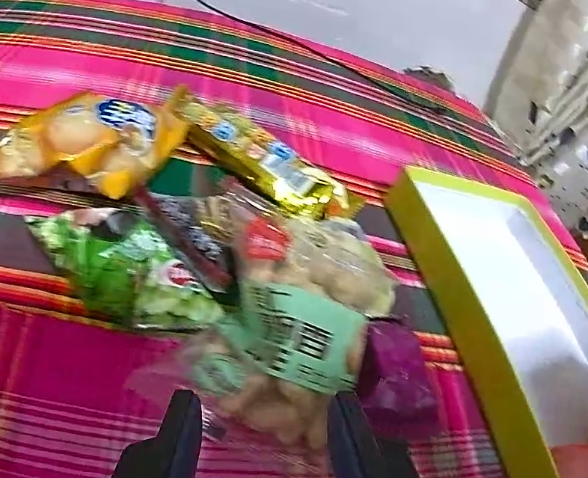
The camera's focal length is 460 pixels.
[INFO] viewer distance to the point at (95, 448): 148 millimetres
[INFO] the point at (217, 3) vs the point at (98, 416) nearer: The point at (98, 416)
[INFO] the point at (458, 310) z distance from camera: 259 millimetres
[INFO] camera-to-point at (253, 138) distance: 298 millimetres
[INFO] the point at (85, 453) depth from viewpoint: 145 millimetres
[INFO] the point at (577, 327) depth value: 319 millimetres
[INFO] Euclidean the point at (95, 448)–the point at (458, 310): 208 millimetres
